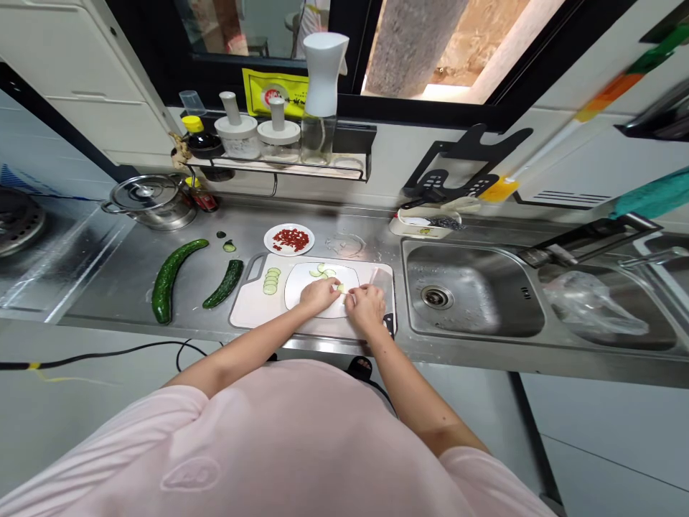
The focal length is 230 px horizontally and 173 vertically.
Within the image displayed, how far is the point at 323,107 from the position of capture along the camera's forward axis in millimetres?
350

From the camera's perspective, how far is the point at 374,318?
1.622 feet

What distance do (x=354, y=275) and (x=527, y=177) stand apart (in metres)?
0.489

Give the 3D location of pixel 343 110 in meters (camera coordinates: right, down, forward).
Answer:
(-0.004, -0.392, 0.451)

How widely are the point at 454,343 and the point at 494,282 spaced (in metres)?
0.432

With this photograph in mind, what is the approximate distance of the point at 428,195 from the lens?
58.0 centimetres

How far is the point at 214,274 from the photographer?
56.4 cm

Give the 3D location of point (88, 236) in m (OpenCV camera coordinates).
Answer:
(-0.753, -0.087, 0.562)

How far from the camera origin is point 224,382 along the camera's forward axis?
29.0cm

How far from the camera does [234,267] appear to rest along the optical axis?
0.555 metres

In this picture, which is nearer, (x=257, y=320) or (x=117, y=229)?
(x=257, y=320)

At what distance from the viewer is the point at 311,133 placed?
1.279ft

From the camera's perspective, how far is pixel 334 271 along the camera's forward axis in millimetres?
606

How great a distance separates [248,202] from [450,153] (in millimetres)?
607

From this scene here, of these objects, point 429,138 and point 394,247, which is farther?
point 394,247

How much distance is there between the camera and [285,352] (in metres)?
1.397

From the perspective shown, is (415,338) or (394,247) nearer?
(415,338)

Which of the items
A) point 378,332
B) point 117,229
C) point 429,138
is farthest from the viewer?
point 117,229

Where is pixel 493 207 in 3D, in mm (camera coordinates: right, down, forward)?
(414, -192, 717)

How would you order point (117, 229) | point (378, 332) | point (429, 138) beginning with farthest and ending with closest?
point (117, 229) → point (429, 138) → point (378, 332)

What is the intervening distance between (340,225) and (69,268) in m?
0.776

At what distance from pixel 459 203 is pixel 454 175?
0.310 feet

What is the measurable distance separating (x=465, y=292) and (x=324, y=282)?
0.610 m
